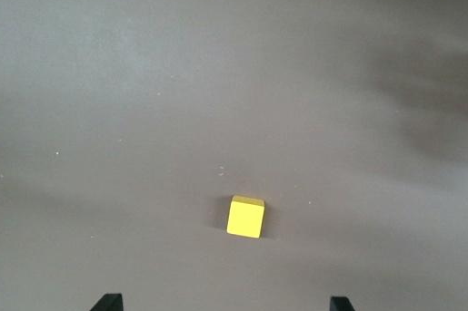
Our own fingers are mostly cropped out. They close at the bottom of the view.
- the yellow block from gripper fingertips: 36 cm
